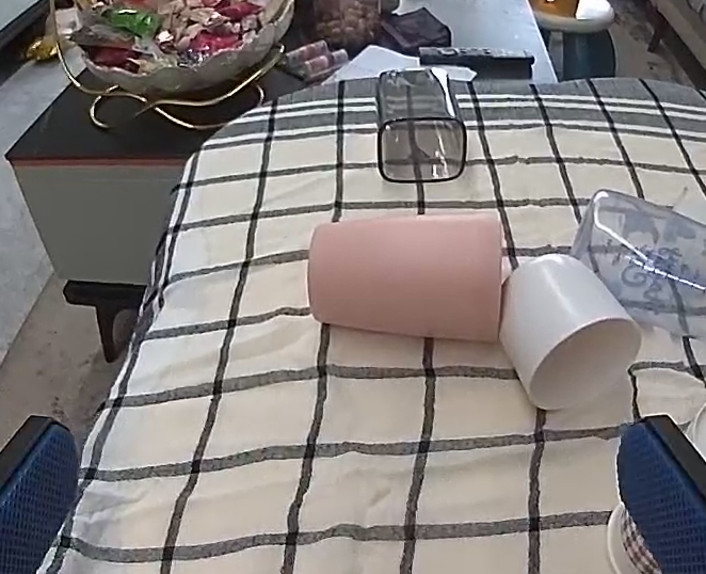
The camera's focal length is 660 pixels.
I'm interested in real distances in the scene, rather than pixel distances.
**Question:** What's the as-the-crow-flies distance from the point at (602, 525) to the point at (348, 443)?
**Answer:** Around 13.6 centimetres

**Question:** So how far away from us is the point at (547, 352) in this picture?
**Answer:** Around 30.7 centimetres

**Question:** Answer this for the image: the point at (417, 161) closer to the camera than the point at (348, 443)? Reply YES or NO.
**Answer:** NO

**Question:** How far is the point at (467, 469) from where the picture was taken?
**Answer:** Around 31.9 centimetres

